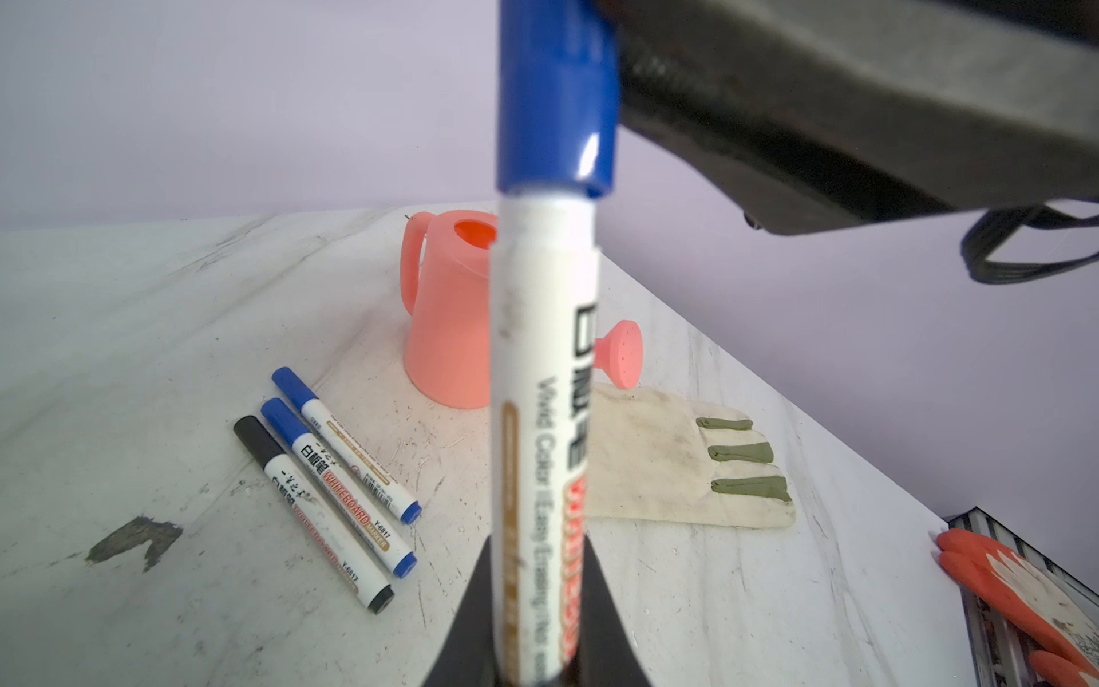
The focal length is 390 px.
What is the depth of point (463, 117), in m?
0.502
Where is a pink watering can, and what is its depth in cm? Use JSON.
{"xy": [444, 287], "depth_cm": 25.9}
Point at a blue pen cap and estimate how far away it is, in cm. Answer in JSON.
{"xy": [288, 382], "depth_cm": 26.6}
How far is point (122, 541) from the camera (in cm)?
18.8
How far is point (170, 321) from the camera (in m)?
0.279
